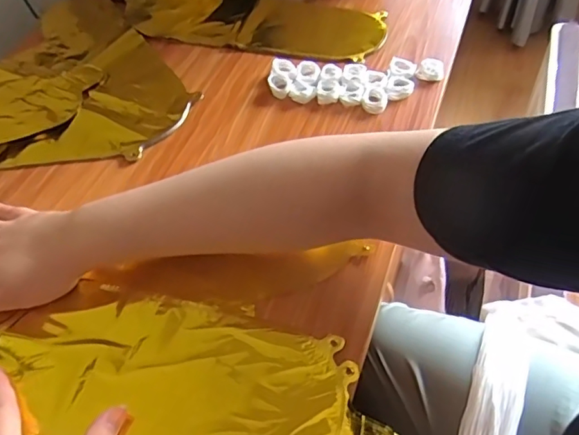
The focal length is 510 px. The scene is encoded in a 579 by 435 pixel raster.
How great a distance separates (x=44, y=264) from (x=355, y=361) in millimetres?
255

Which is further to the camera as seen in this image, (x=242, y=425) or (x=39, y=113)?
(x=39, y=113)

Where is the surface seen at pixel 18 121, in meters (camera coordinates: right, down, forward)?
(-0.299, -0.106, 0.567)

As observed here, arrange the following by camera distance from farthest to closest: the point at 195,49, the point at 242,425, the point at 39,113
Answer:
the point at 195,49 → the point at 39,113 → the point at 242,425

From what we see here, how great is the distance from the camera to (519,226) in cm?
31.6

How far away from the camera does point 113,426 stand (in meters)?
0.348

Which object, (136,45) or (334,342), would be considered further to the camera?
(136,45)

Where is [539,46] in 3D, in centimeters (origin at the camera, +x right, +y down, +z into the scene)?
(84.4, -57.9, 173.1)

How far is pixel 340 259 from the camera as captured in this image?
43.4 cm

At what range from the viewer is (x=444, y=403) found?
1.903ft

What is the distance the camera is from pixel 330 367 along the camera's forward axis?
37.4cm

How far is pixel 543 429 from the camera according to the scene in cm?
52.3

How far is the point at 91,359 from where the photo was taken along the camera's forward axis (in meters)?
0.389

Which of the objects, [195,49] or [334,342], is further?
[195,49]

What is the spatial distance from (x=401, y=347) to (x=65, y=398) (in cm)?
39.2

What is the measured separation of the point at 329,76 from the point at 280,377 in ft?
1.138

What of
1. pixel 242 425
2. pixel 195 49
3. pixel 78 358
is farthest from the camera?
pixel 195 49

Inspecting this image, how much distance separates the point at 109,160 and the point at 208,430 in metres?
0.300

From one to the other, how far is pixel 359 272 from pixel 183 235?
147mm

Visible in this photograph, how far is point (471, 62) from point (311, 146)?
1.373m

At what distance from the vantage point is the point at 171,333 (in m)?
0.399

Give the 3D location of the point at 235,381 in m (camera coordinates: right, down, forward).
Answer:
(-0.039, 0.119, 0.372)

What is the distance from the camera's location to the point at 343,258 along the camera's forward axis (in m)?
0.434
